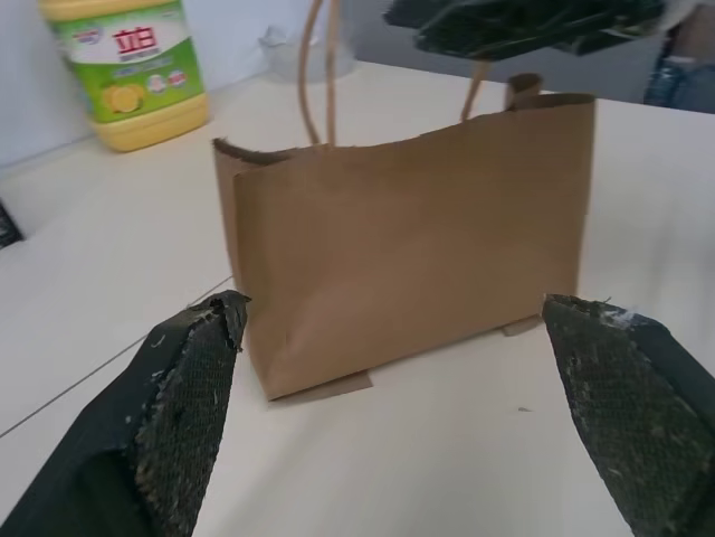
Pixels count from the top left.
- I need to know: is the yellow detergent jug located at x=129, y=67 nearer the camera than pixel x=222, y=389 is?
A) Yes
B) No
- B
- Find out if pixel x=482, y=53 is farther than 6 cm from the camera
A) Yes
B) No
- A
